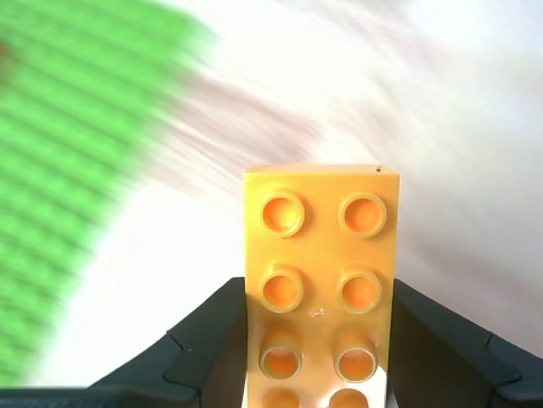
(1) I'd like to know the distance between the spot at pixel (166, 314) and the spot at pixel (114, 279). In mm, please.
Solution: approx 36 mm
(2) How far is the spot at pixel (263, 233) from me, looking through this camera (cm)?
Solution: I'd say 9.5 cm.
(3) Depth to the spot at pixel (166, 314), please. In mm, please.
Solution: I'd say 242 mm.
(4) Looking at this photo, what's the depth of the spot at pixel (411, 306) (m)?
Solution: Maybe 0.087 m.
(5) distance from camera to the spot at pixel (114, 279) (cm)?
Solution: Looks like 24.9 cm.
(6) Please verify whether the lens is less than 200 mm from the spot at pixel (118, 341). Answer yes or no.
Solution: No.
